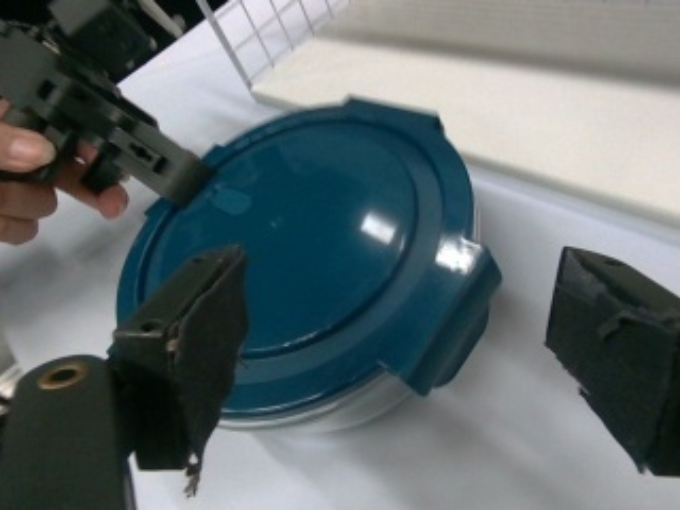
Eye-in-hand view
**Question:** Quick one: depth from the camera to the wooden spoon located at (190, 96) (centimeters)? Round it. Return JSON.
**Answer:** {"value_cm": null}

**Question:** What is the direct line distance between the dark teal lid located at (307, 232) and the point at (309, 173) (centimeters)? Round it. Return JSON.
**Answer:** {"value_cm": 3}

